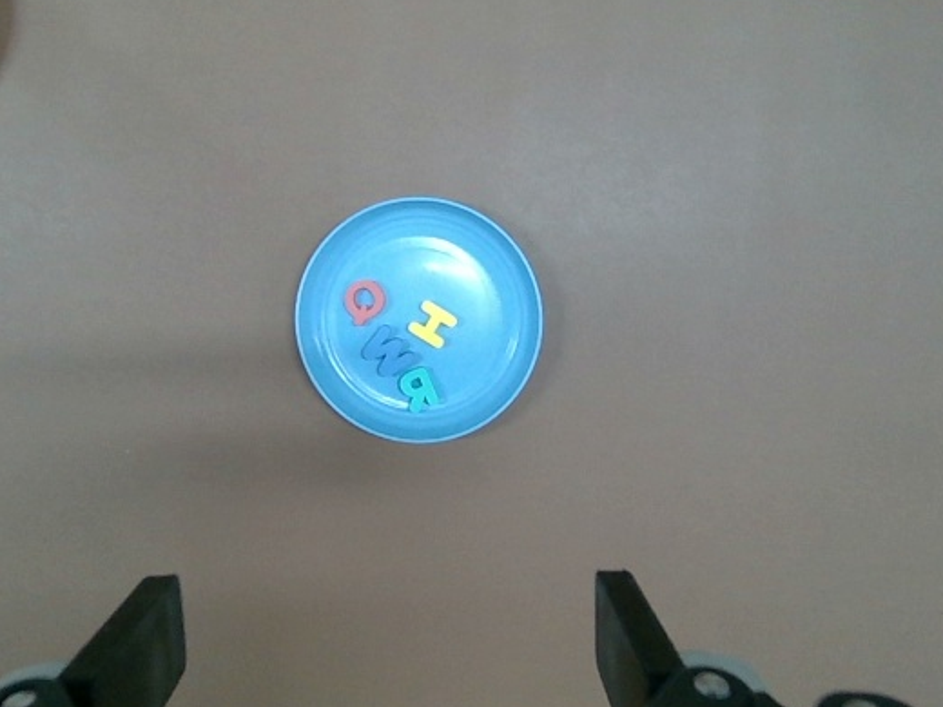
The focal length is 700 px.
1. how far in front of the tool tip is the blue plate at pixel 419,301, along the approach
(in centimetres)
I'd say 42.2 centimetres.
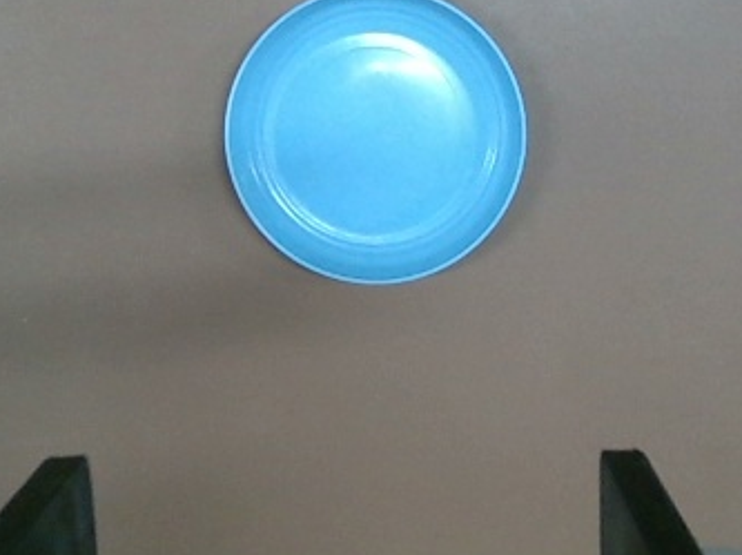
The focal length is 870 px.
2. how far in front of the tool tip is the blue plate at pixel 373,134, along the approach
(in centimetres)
I'd say 42.7 centimetres.
